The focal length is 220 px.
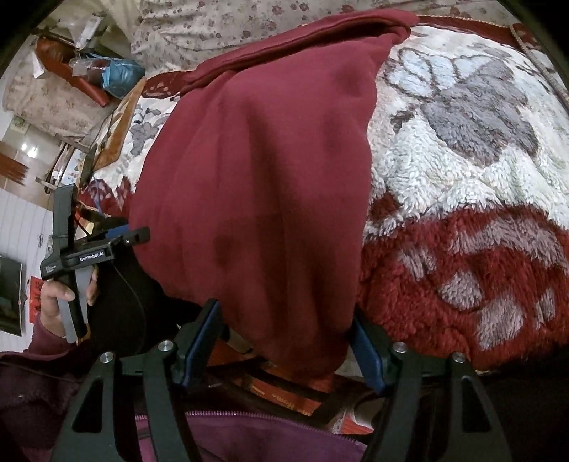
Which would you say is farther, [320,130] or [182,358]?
[320,130]

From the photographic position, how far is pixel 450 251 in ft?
0.261

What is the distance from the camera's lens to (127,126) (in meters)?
0.454

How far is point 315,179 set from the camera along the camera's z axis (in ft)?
0.338

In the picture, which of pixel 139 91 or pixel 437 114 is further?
pixel 139 91

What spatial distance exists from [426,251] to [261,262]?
0.093m

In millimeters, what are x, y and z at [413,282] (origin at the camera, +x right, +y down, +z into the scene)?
(64, 18, 91)

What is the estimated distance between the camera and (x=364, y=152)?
0.096 metres

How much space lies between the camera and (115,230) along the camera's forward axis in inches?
11.02

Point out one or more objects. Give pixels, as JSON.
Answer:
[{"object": "purple zipped garment", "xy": [256, 433]}, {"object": "blue bag", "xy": [120, 74]}]

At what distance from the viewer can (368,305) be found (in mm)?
104

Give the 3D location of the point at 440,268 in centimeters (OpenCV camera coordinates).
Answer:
(7.5, 1.1, 8.3)

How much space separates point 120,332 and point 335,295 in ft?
1.064

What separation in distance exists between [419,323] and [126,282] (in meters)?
0.370

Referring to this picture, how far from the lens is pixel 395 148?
0.327ft

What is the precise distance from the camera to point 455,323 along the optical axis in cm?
7.4

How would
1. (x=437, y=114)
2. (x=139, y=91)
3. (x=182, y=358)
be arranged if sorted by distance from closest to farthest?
(x=182, y=358) → (x=437, y=114) → (x=139, y=91)

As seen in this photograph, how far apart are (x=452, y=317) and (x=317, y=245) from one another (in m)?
0.078
